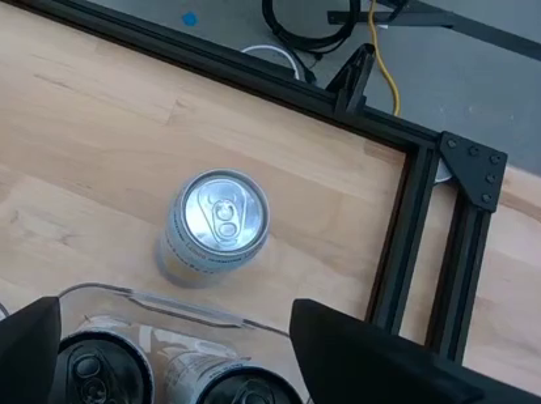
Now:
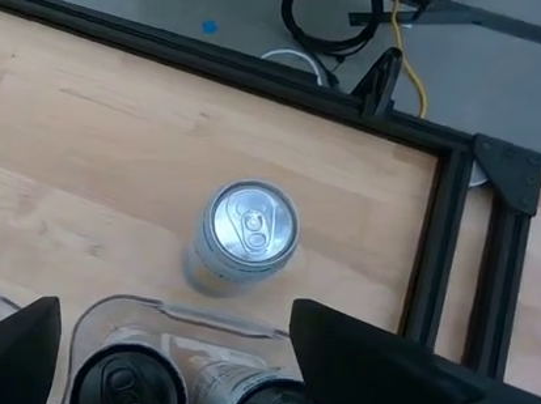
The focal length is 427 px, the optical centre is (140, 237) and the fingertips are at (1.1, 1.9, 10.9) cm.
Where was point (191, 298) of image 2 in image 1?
[162, 288]
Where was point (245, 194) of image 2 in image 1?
[217, 183]
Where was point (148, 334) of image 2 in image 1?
[120, 324]
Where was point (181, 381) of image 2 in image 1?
[147, 368]
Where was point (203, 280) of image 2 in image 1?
[174, 270]
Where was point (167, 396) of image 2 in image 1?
[134, 384]
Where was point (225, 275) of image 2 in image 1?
[196, 265]
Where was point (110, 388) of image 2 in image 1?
[76, 376]
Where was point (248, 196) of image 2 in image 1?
[219, 186]
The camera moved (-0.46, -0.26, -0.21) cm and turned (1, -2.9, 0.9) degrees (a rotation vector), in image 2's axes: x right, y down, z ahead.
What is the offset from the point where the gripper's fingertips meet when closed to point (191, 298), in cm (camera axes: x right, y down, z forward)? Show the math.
In image 1: (162, 288)
Lens distortion: small
Corrected for the turn = (162, 288) rotated by (-1, 2.9, -0.9) degrees = (185, 295)
Disparity in x = 185 - 191 = -6 px, too small to triangulate
Estimated depth ≈ 36.7 cm
Right of the camera = (x - centre x) * depth / focal length = (191 - 140) * 36.7 / 427 = 4.4 cm
Down from the camera = (y - centre y) * depth / focal length = (298 - 237) * 36.7 / 427 = 5.2 cm
Offset = (right, down, depth) - fingertips = (4.4, 5.2, 36.7) - (1.1, 1.9, 10.9) = (3.3, 3.3, 25.8) cm
Would closing now pinch that exact spot? no
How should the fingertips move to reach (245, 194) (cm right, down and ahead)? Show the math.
In image 1: (217, 183)
Lens distortion: small
Corrected for the turn = (217, 183) rotated by (-1, 2.9, -0.9) degrees = (239, 189)
Disparity in x = 239 - 245 = -6 px, too small to triangulate
Estimated depth ≈ 26.0 cm
Right of the camera = (x - centre x) * depth / focal length = (245 - 140) * 26.0 / 427 = 6.4 cm
Down from the camera = (y - centre y) * depth / focal length = (194 - 237) * 26.0 / 427 = -2.6 cm
Offset = (right, down, depth) - fingertips = (6.4, -2.6, 26.0) - (1.1, 1.9, 10.9) = (5.3, -4.5, 15.1) cm
Would closing now pinch that exact spot? no
